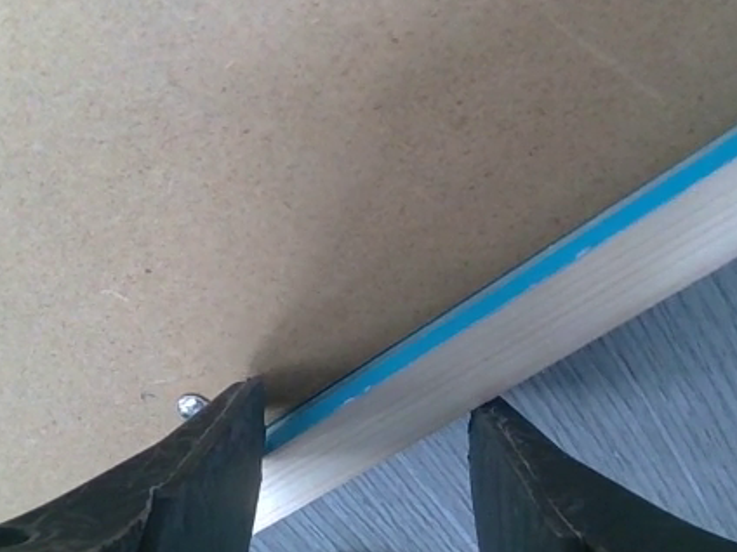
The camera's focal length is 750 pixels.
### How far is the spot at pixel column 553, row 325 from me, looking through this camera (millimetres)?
128 mm

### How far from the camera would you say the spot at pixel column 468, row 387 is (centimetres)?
13.7 cm

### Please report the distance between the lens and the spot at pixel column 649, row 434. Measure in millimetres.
157 mm

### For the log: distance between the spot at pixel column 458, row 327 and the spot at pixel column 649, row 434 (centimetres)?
5.6 cm

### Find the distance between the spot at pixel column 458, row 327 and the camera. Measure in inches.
5.2 in

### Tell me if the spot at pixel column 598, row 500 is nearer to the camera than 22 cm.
Yes

